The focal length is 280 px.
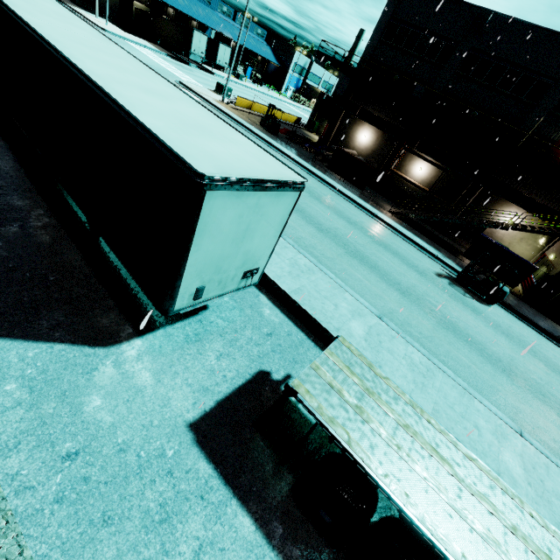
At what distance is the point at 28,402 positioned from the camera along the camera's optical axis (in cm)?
439

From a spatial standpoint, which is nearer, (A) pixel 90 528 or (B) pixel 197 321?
(A) pixel 90 528

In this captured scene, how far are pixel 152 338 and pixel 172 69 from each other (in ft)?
130

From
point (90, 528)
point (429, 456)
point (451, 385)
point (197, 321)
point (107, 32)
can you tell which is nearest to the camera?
point (90, 528)

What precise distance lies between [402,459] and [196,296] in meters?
4.59

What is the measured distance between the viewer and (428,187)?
91.1ft

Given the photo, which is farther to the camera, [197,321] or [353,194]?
[353,194]

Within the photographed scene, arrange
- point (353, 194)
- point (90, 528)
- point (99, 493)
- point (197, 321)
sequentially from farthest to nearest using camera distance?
point (353, 194)
point (197, 321)
point (99, 493)
point (90, 528)

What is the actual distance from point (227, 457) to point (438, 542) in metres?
3.36

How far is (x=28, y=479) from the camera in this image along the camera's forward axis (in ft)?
12.0

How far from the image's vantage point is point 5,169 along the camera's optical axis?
8.41 meters

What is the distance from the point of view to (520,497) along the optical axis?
495cm

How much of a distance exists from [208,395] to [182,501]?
176 centimetres

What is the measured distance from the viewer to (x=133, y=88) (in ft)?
18.5

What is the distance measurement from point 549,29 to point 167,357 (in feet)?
109

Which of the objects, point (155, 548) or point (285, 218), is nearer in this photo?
point (155, 548)

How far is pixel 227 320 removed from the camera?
7477 millimetres

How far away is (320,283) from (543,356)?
12.8 meters

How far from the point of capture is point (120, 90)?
518cm

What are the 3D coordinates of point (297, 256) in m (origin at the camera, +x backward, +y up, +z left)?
(-10.74, 0.89, -0.69)

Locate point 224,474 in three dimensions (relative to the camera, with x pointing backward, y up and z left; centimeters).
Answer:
(-482, -335, 96)

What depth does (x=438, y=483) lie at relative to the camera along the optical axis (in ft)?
14.8

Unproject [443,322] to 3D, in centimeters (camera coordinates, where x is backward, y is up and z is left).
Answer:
(-1220, -185, -711)
